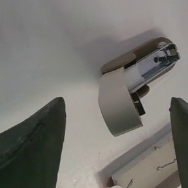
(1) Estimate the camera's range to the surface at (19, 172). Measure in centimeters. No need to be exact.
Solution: Approximately 8 cm.
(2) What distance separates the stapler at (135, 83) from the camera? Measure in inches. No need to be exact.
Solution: It's 7 in away.
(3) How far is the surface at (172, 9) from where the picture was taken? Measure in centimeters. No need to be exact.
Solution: Maybe 22 cm.
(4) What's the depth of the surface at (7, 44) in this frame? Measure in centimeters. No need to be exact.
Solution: The depth is 17 cm.
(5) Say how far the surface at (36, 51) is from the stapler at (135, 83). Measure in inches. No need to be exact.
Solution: Approximately 3 in.
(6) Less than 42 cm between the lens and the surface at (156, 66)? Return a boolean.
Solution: True
